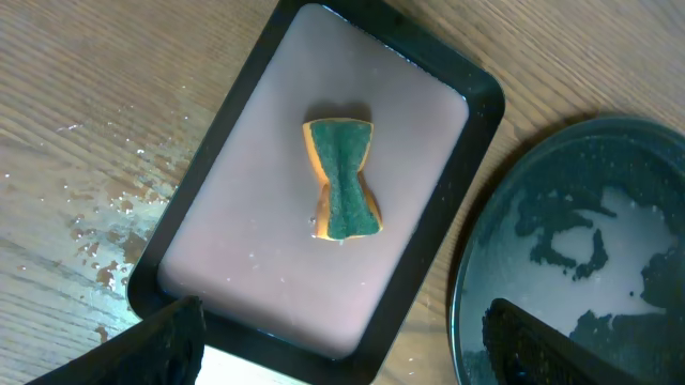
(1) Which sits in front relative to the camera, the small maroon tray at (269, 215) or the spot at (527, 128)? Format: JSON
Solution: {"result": "small maroon tray at (269, 215)"}
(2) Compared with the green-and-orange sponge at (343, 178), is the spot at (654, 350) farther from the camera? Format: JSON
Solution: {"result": true}
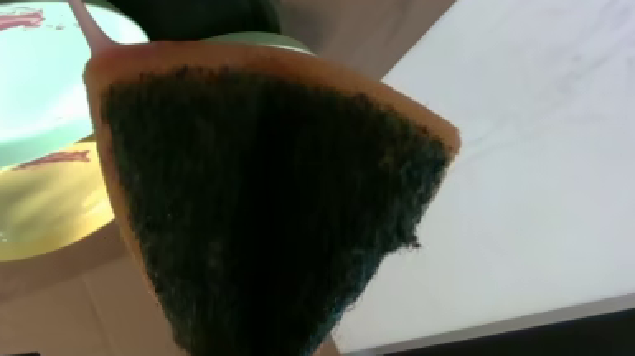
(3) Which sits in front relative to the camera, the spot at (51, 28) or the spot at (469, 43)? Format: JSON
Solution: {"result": "spot at (51, 28)"}
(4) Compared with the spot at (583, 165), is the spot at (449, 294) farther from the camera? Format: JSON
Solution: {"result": true}
